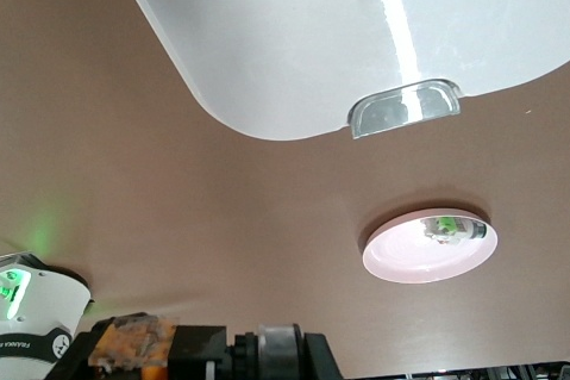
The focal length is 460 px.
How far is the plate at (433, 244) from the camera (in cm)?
60.3
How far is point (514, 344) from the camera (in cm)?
97.1
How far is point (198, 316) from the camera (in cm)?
88.7
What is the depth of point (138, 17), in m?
0.400
